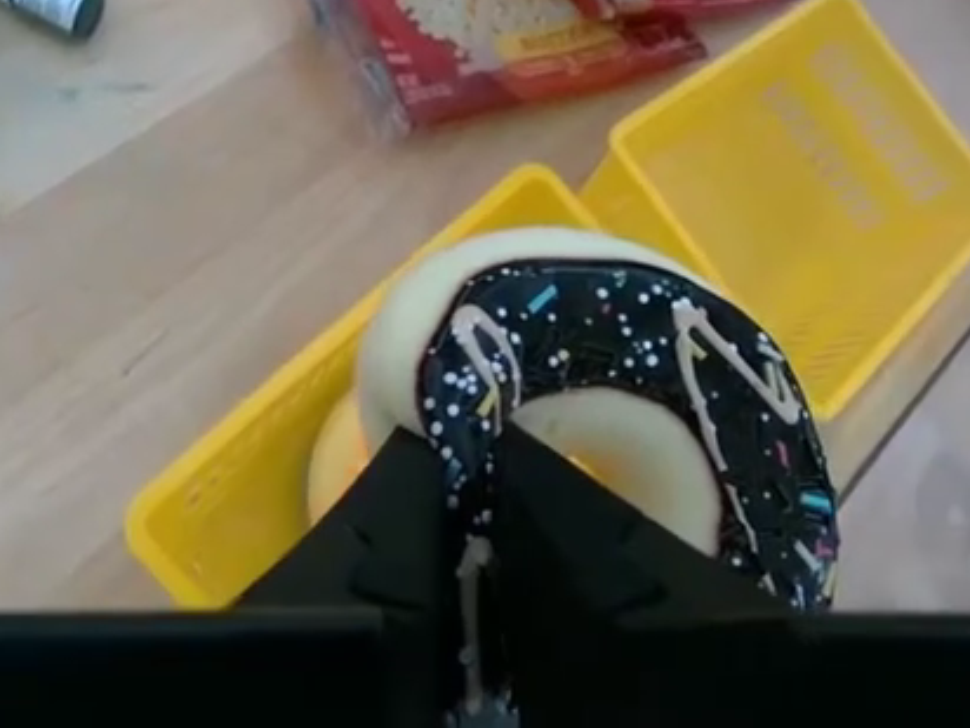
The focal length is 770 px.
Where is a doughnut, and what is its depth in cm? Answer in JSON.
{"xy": [547, 331], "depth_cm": 11.0}
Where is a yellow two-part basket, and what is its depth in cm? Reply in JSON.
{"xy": [792, 173], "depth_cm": 33.9}
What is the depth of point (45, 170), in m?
0.236
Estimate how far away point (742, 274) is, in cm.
31.4
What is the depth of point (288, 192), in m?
0.261
